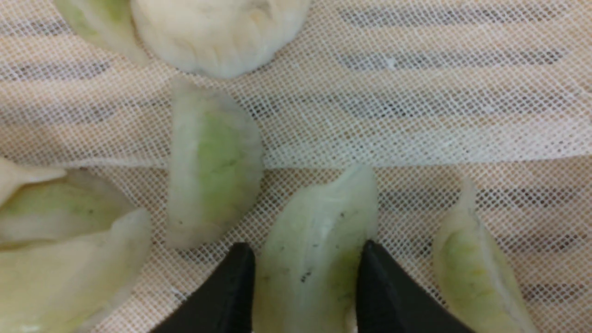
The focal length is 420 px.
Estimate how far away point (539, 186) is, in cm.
12.3
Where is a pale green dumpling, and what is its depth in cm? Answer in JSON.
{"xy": [216, 148], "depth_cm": 10.5}
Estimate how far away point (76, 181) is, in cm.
11.6
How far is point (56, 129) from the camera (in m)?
0.128
